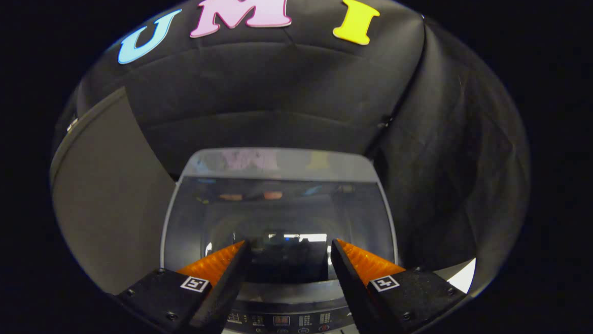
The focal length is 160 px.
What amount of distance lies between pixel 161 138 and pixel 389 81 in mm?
1150

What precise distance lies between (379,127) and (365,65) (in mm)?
400

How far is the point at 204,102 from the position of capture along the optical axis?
552 mm

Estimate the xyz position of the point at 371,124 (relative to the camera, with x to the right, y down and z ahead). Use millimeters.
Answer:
(385, -259, 758)

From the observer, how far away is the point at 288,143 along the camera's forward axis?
821 mm

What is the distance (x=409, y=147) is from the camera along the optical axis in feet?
2.104

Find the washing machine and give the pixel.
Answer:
[279, 228]

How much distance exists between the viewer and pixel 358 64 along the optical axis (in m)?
0.489

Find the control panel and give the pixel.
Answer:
(283, 319)

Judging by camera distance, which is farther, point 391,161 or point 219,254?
point 391,161

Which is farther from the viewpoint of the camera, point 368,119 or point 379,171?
point 379,171

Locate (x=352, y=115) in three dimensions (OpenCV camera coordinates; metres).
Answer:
(0.265, -0.283, 0.711)

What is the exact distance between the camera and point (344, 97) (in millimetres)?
631

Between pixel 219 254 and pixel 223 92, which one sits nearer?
pixel 219 254

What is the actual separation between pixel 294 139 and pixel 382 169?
53.0 centimetres

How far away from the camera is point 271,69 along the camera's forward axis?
0.497 meters

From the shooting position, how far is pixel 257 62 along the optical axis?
1.513 feet

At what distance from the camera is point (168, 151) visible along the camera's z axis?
70.1cm

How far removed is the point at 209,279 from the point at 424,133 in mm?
820
